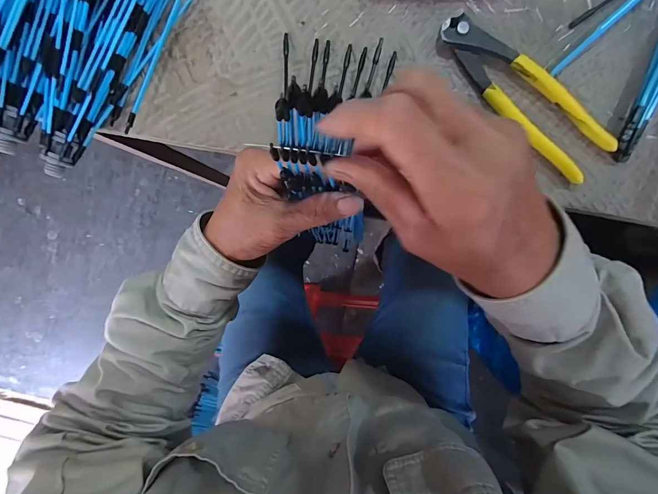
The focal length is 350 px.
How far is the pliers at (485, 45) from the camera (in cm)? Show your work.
Edges: (438, 36), (584, 179)
Actual span across the view ≈ 16.5 cm
Span in the image = √((584 - 438)² + (179 - 36)²) = 204 px
Distance from the camera = focal length · actual span / span in the image = 350 · 16.5 / 204 = 28.3 cm
